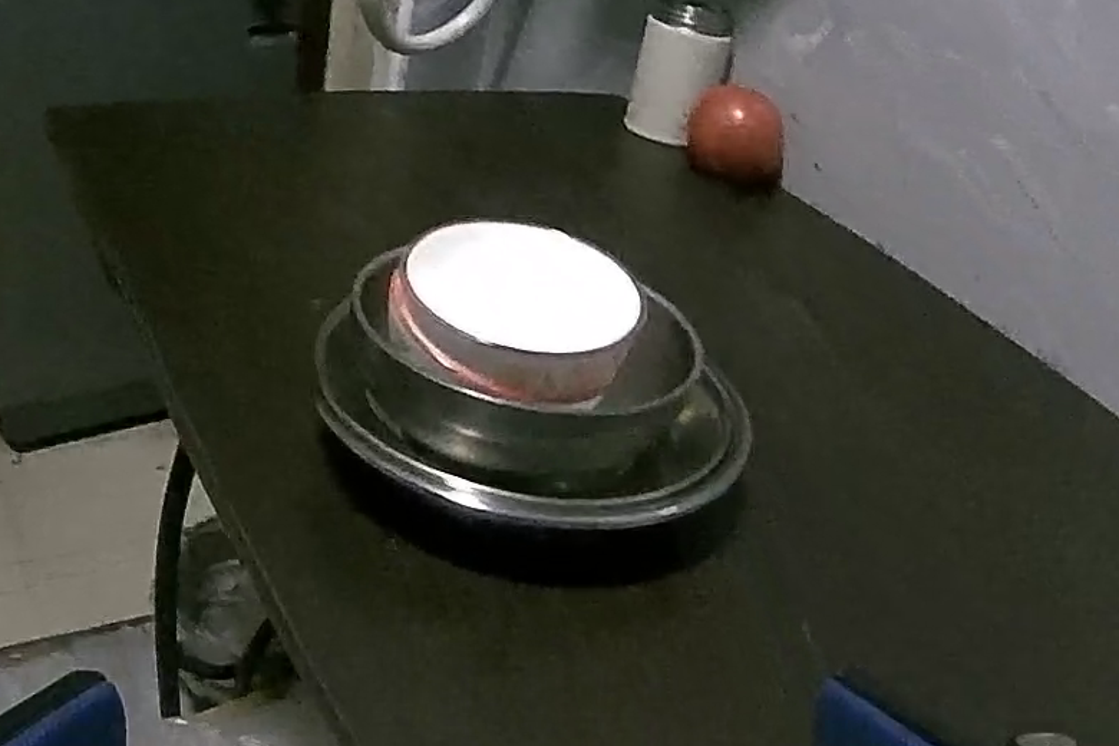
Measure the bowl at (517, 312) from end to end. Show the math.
Real size ≈ 8.5 cm
Edges: (406, 254), (621, 362)
Apparent size = √((621 − 406)² + (362 − 254)²) = 241 px
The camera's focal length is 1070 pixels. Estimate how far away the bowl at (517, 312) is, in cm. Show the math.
Depth = focal length × real size / apparent size = 1070 × 8.5 / 241 = 37.7 cm
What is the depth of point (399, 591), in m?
0.34
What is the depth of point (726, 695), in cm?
32.7
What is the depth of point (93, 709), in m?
0.12
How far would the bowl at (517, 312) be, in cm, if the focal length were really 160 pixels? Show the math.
Depth = focal length × real size / apparent size = 160 × 8.5 / 241 = 5.6 cm
